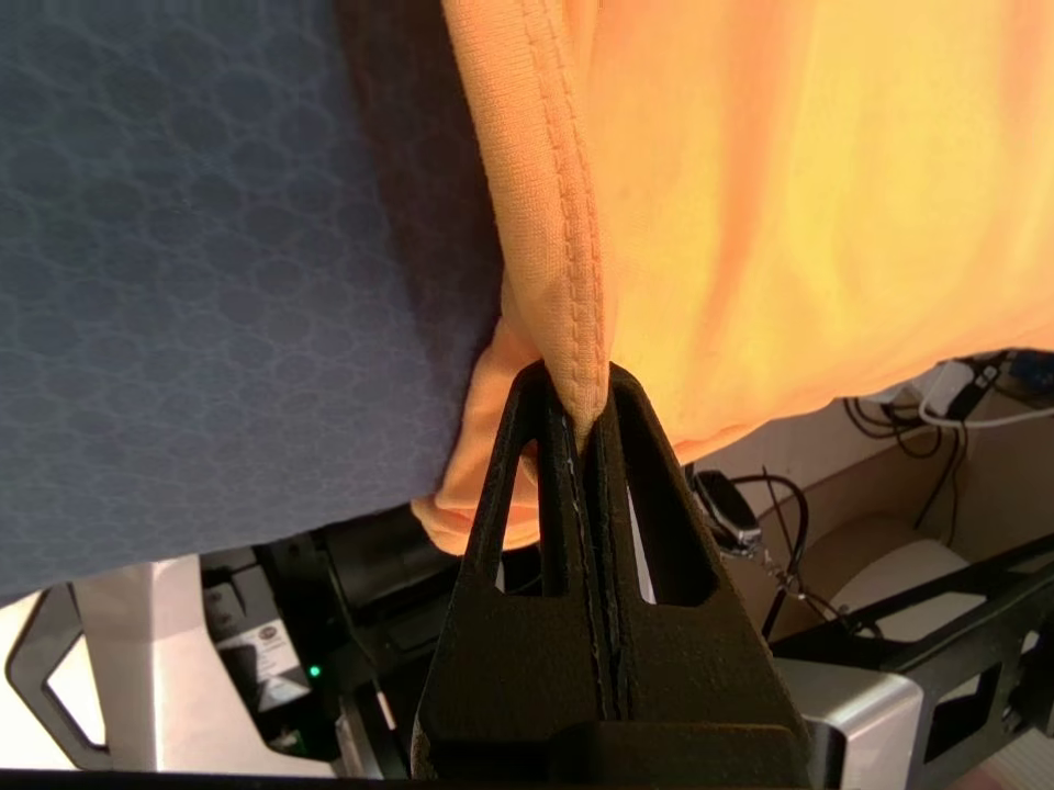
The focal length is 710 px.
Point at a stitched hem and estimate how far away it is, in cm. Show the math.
Position in the image: (564, 218)
Edge pixels: (497, 227), (596, 209)
Size in pixels = √((596 − 497)² + (227 − 209)²) = 101 px
True size ≈ 1.4 cm
Distance = focal length × true size / size in pixels = 710 × 1.4 / 101 = 9.8 cm
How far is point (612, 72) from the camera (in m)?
0.107
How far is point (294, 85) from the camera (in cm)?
9.2
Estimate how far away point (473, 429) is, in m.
0.148
